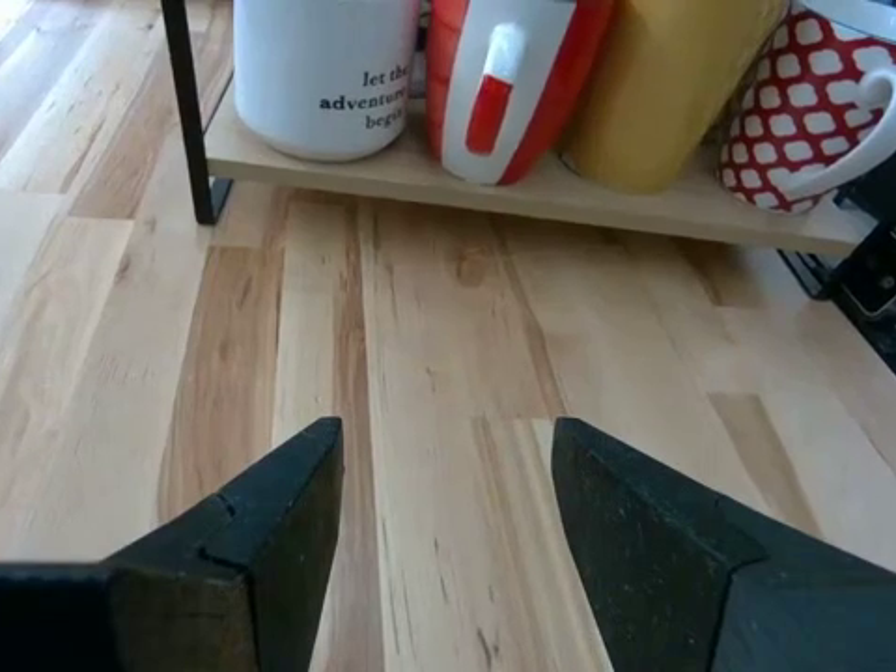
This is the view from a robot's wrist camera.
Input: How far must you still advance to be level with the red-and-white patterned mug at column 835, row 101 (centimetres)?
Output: 24.4 cm.
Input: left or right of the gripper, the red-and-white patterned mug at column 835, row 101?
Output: I'd say right.
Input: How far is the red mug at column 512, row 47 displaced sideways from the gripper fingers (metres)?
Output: Close to 0.039 m to the right.
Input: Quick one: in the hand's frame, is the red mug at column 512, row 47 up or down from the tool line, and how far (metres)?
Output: The gripper's vertical error to the red mug at column 512, row 47, expressed in its own frame, is 0.087 m up.
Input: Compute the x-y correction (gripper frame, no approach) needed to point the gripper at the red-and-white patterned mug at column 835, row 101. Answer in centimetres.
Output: It's 21.8 cm to the right and 6.7 cm up in the gripper's frame.
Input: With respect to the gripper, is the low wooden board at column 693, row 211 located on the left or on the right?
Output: Right, no doubt.
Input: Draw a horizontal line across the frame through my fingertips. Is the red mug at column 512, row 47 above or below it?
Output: In the frame, the red mug at column 512, row 47 is above the fingertips.
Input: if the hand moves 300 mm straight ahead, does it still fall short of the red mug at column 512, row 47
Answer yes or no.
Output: no
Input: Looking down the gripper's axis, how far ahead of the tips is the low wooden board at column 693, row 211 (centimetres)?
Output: 27.6 cm ahead.
